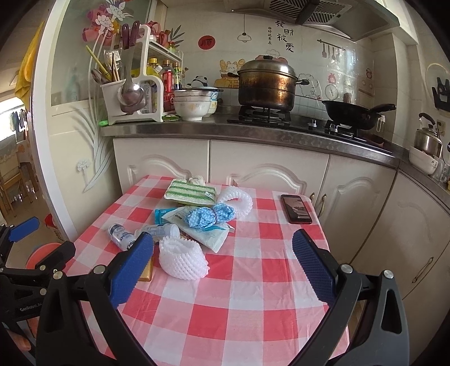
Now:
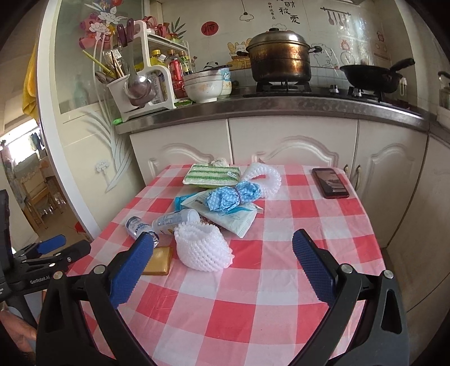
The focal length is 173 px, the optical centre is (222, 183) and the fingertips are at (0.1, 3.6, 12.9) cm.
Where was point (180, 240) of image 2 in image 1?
[166, 251]
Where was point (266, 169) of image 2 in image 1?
[240, 194]
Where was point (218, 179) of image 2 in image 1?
[196, 197]
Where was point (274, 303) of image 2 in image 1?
[244, 308]
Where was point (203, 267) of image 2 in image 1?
[184, 275]
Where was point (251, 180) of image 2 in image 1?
[226, 202]
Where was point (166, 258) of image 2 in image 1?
[149, 265]
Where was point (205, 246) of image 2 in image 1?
[188, 259]
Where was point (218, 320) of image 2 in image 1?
[198, 321]
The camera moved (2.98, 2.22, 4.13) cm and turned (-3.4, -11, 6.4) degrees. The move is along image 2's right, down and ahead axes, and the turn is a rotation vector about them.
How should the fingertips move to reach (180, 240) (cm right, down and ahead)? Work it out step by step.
Same point in image 1: (166, 251)
Lens distortion: too large to triangulate
Estimated depth ~ 23.0 cm
Right of the camera ~ -5.9 cm
Down from the camera ~ 8.0 cm
Offset = (right, down, depth) - fingertips = (-5.9, 8.0, 23.0) - (0.1, 3.6, 12.9) = (-6.0, 4.4, 10.1) cm
Would closing now pinch that exact spot? no
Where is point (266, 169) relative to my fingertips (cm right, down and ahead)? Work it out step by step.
Same point in image 1: (240, 194)
Lens distortion: small
With the camera's turn undone = (240, 194) rotated by (3.4, 11, -6.4) degrees = (275, 180)
Parallax in y = 180 - 169 = 11 px
Pixels from centre = 180 - 183 = -3 px
Depth = (focal length * move down - pixels from centre * move ahead) / parallax = (173 * 2.22 - (-3) * 4.13) / 11 = (384.06 - (-12.39)) / 11 = 396.45 / 11 = 36.0 cm
Right of the camera ~ 9.4 cm
Down from the camera ~ -3.0 cm
Offset = (right, down, depth) - fingertips = (9.4, -3.0, 36.0) - (0.1, 3.6, 12.9) = (9.3, -6.6, 23.1) cm
Would closing now pinch that exact spot? no
